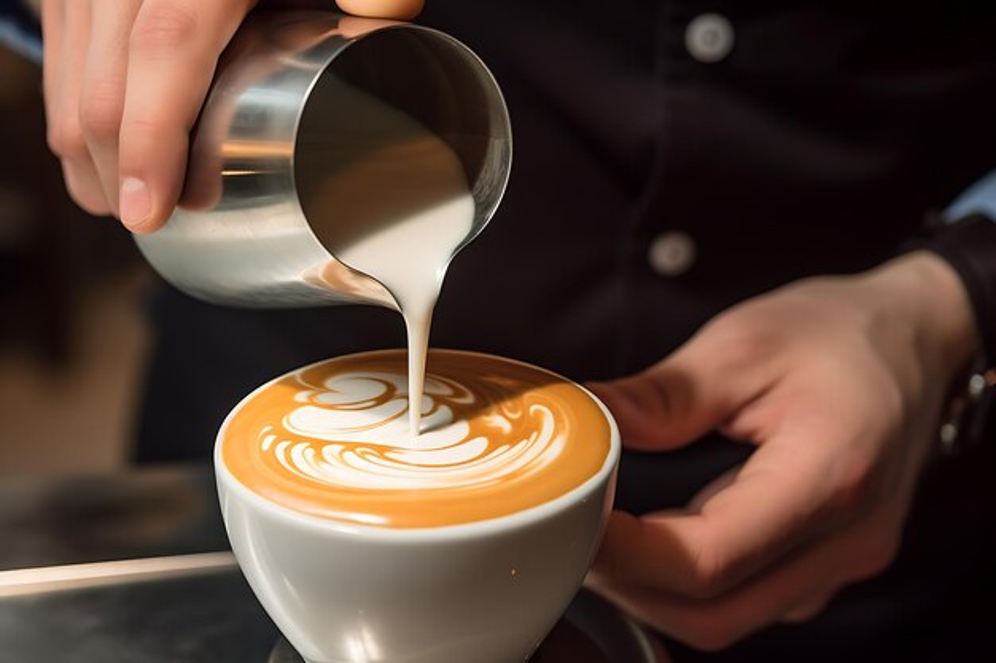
[INFO] width across the stainless steel milk pitcher at x=309, y=145: 8cm
[INFO] 3D distance between the cup rim at x=435, y=530 and the stainless steel milk pitcher at x=309, y=145: 11cm
[INFO] physical length of the cup rim at x=435, y=530: 9cm
